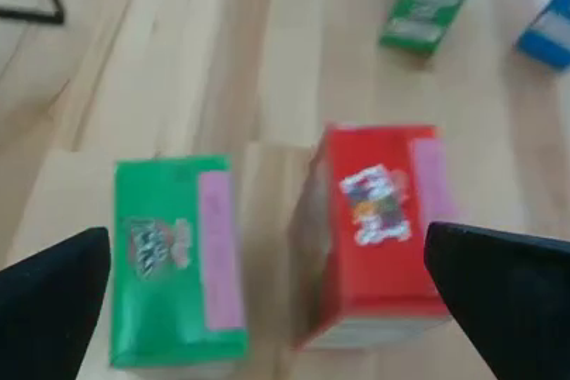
For the fingertips to meet the green cereal box at 179,320, what sideways, vertical and forward/back shift is required?

25 mm left / 38 mm down / 22 mm forward

Estimate how far the red box at 376,193 sits to the left or right of the gripper tips.

44 mm right

What's the approach distance from the fingertips to the red box at 376,193?

54 mm

